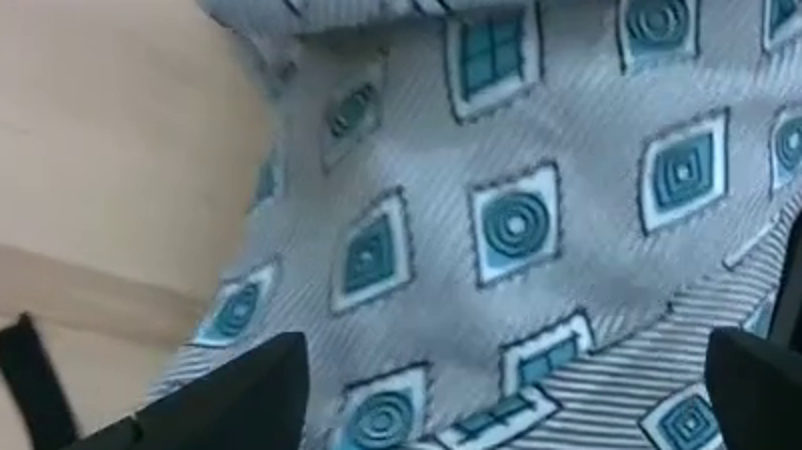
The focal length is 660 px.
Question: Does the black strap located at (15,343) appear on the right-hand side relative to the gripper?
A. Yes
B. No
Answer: B

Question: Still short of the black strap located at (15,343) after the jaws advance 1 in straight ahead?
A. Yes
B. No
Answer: A

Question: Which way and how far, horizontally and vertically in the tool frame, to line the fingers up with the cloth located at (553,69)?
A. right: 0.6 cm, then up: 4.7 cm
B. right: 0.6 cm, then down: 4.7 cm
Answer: A

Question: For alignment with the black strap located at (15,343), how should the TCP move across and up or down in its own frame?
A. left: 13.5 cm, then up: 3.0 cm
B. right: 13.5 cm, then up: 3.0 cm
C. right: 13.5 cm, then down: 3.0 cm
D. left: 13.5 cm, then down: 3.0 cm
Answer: D

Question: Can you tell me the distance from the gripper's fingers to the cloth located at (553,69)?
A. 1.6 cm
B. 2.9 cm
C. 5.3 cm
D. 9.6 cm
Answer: C

